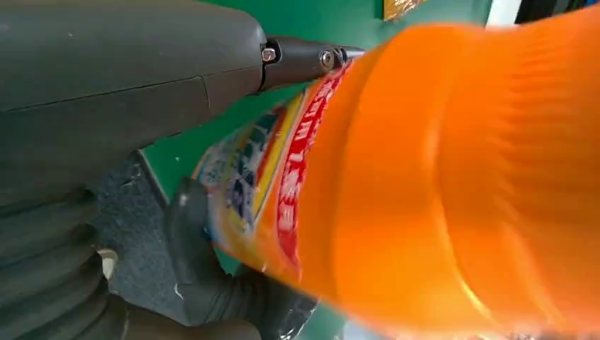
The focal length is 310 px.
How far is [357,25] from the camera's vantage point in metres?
0.328

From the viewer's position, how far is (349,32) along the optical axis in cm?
32.3

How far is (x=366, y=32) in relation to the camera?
342mm

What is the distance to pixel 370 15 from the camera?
337 millimetres

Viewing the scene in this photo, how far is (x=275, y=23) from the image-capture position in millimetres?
258

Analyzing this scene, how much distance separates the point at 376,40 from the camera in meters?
0.358

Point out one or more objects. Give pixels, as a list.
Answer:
- bottle (439,184)

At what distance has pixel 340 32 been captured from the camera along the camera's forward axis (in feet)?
1.032

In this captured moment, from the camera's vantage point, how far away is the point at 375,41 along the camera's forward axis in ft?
1.169
